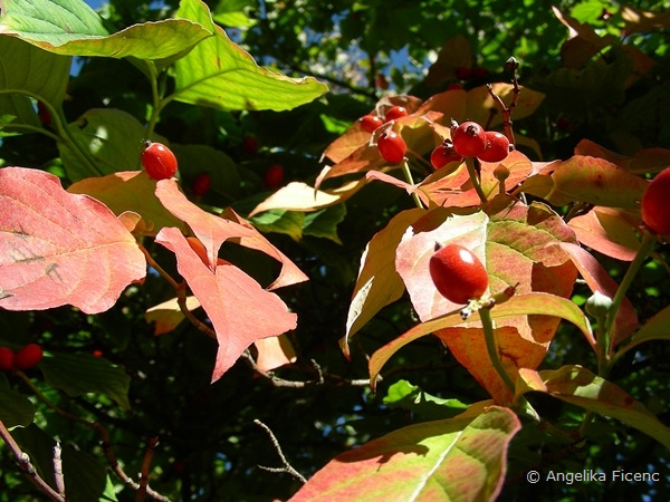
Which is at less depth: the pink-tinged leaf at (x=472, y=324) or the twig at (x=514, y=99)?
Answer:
pink-tinged leaf
